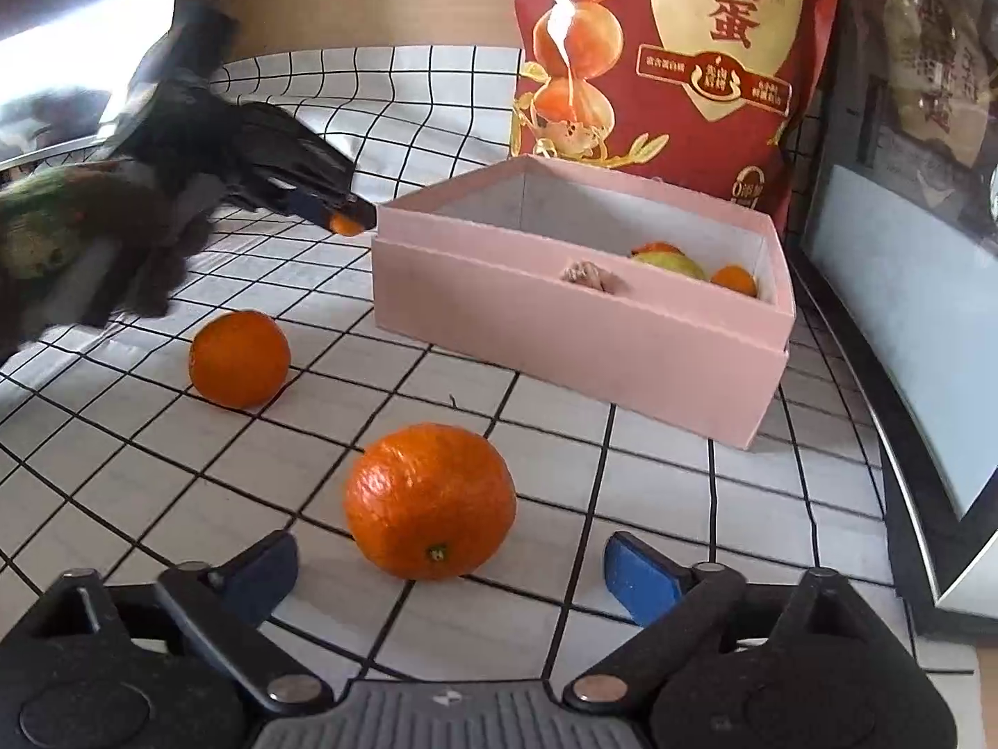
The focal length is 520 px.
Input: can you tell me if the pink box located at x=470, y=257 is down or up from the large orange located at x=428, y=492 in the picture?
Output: up
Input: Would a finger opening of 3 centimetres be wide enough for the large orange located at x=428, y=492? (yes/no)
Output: no
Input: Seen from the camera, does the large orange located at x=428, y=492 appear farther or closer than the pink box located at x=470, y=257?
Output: closer
